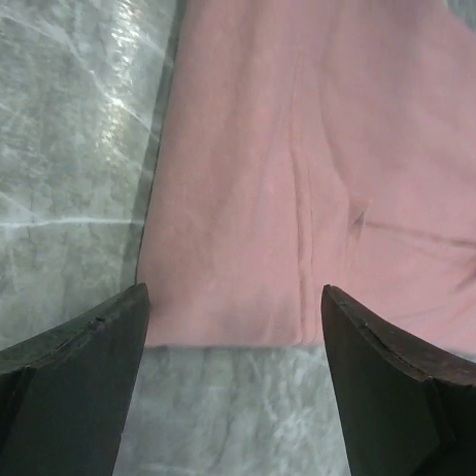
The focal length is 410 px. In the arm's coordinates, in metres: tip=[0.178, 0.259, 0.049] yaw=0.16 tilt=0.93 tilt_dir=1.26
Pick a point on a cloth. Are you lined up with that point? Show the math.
Cloth: at (354, 146)
Spot straight below the gripper: (216, 289)
Offset right in the picture ~ 0.096 m
Offset up in the picture ~ 0.066 m
Picture right, in the arm's axes = (cos(yaw), sin(yaw)) = (cos(0.16), sin(0.16)) = (0.987, 0.159)
Picture up, in the arm's axes = (-sin(yaw), cos(yaw)) = (-0.159, 0.987)
Move = offset right * picture right + offset up * picture up = 0.096 * (0.987, 0.159) + 0.066 * (-0.159, 0.987) = (0.084, 0.080) m
Goal = tip + move = (0.178, 0.259) + (0.084, 0.080) = (0.262, 0.339) m
Distance to move = sqrt(0.084**2 + 0.080**2) = 0.116 m
Lined up (within 0.02 m)? 0.116 >= 0.02, so no
